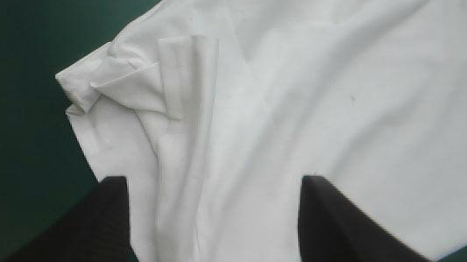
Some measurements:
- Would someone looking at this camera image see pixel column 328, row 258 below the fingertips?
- Yes.
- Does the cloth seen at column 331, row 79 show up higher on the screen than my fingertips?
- Yes.
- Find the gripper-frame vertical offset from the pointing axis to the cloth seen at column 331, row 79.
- The gripper's vertical error to the cloth seen at column 331, row 79, expressed in its own frame, is 49 mm down.
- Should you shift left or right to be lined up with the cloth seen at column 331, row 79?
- I'd say right.
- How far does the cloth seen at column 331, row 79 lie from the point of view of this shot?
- The camera is 372 mm from the cloth seen at column 331, row 79.
